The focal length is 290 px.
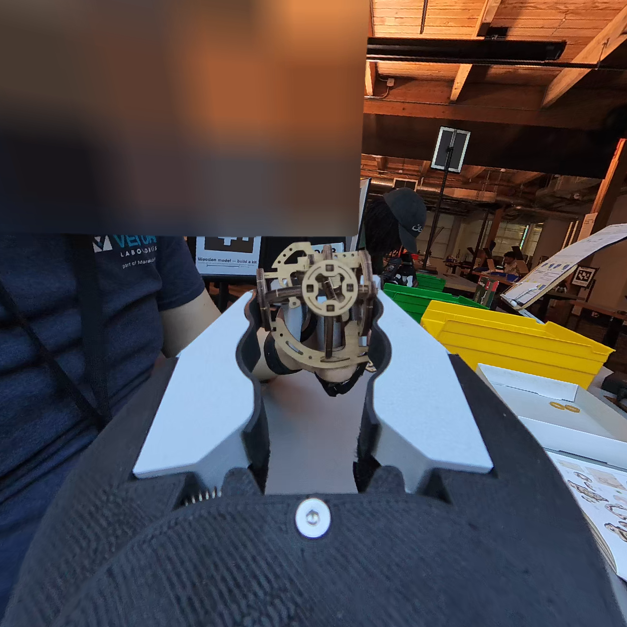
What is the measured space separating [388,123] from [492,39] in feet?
6.23

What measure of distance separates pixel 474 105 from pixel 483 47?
1.49m

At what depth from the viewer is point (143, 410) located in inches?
2.95

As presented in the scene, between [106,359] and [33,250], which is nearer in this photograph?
[33,250]

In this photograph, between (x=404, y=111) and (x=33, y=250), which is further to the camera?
(x=404, y=111)

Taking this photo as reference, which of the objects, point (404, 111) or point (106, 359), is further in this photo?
point (404, 111)

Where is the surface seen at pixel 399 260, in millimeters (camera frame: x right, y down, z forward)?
(345, -208, 1150)

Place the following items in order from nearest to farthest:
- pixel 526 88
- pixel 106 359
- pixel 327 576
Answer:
1. pixel 327 576
2. pixel 106 359
3. pixel 526 88

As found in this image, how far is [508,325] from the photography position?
70.7 cm

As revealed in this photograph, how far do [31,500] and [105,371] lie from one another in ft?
0.31

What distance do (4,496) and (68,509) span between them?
224 millimetres

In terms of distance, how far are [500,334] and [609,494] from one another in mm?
284

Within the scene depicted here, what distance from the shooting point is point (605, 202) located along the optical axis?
13.576 feet

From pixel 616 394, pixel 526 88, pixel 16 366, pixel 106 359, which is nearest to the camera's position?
pixel 16 366

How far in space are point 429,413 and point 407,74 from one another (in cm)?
578.1

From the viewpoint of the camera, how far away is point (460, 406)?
0.243 feet

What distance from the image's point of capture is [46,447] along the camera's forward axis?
21.9 cm

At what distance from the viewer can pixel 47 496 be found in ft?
0.69

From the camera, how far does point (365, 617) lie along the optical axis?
0.04 metres

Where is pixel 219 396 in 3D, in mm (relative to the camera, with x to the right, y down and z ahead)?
(-25, 22, 78)

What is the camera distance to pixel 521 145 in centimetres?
428.0

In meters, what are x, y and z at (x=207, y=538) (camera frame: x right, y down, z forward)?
(-0.017, 0.037, 0.048)

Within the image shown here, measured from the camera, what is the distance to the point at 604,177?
4.13m
